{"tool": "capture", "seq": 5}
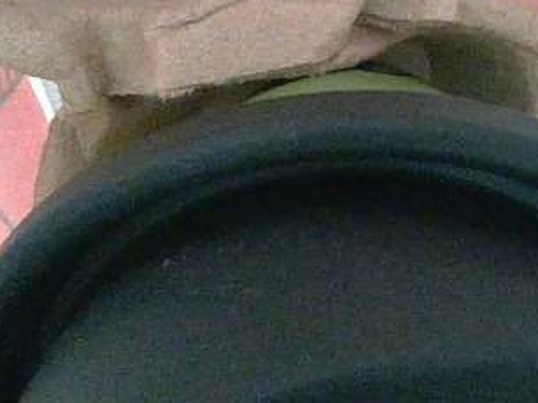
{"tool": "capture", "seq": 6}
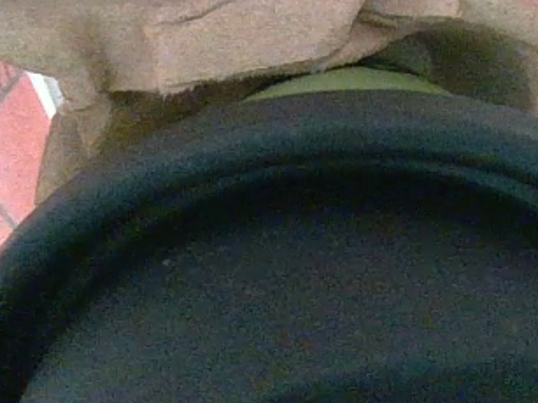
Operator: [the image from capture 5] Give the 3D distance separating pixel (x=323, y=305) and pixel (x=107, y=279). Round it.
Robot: 0.02m
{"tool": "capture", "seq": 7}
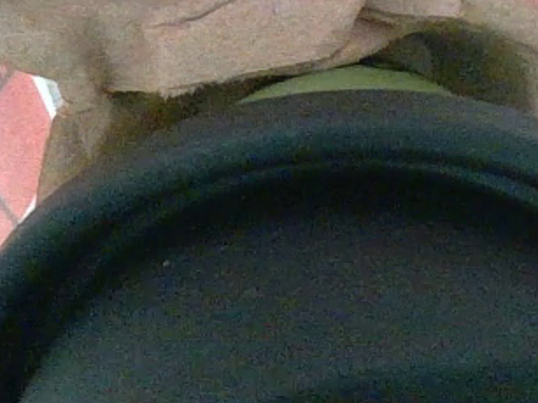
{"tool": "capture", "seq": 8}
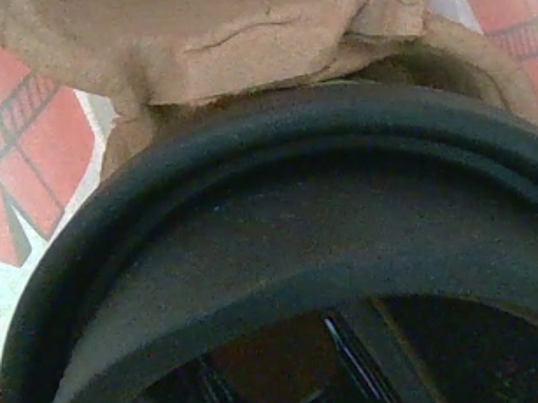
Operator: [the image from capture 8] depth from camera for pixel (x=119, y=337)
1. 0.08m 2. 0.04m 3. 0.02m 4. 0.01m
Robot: 1.
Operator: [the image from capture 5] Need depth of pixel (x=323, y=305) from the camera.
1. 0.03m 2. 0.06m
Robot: 2.
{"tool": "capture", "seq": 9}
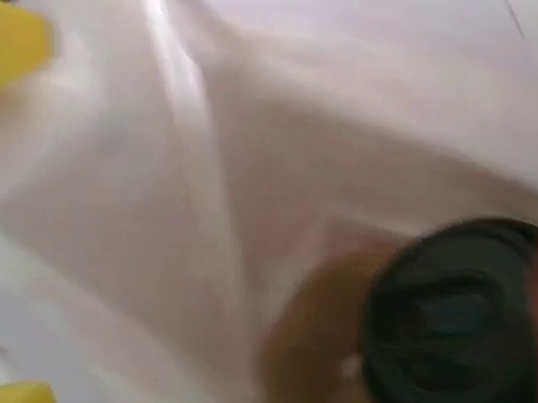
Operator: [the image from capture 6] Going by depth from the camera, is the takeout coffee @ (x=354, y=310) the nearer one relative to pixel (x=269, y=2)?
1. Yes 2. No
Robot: 1.
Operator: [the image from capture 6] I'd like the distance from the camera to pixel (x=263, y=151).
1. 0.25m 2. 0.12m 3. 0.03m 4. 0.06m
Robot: 4.
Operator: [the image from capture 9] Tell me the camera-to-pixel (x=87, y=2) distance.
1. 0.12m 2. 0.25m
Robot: 2.
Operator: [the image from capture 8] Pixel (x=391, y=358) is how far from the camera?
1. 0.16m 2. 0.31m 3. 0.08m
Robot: 3.
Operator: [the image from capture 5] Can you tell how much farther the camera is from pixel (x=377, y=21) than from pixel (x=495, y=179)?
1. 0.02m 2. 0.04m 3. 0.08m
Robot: 2.
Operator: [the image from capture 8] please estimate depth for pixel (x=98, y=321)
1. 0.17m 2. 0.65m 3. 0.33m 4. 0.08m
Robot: 4.
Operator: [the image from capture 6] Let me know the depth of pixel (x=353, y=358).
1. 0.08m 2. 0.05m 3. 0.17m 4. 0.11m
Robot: 2.
